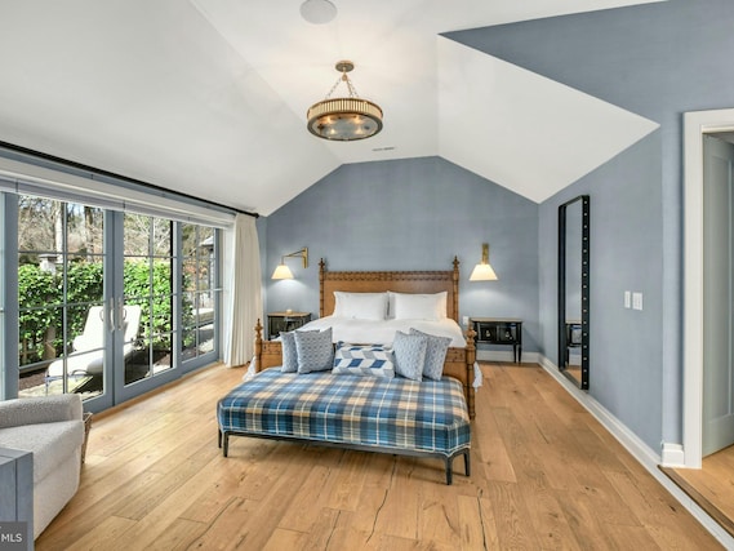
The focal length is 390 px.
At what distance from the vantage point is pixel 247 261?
5189 mm

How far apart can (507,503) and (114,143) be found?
11.8 feet

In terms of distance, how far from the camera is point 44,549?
1.74 m

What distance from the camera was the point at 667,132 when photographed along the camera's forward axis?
94.6 inches

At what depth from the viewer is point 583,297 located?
11.8 feet

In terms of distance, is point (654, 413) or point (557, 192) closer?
point (654, 413)

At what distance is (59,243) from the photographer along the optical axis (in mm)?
3076

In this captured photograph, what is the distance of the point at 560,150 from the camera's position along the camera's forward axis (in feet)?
11.2

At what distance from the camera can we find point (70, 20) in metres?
1.95

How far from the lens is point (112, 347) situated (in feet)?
11.6

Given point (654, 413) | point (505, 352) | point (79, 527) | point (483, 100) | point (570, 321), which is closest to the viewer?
point (79, 527)

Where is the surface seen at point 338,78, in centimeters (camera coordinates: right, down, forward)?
(-24, -161, 318)

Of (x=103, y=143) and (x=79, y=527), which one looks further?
(x=103, y=143)

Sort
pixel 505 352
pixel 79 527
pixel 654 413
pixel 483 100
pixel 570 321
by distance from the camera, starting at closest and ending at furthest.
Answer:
pixel 79 527 < pixel 654 413 < pixel 483 100 < pixel 570 321 < pixel 505 352

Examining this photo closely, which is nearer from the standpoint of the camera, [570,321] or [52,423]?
[52,423]

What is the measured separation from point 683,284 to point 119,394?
4.50 metres

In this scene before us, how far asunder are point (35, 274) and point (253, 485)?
2.33 metres

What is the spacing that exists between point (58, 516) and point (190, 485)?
64 centimetres

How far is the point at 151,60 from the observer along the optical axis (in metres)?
2.41

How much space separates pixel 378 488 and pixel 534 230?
4.04 m

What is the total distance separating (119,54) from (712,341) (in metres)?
4.02

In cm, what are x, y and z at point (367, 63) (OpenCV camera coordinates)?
(-1, -161, 297)

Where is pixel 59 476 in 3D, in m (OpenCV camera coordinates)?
(-1.60, 1.04, 1.96)
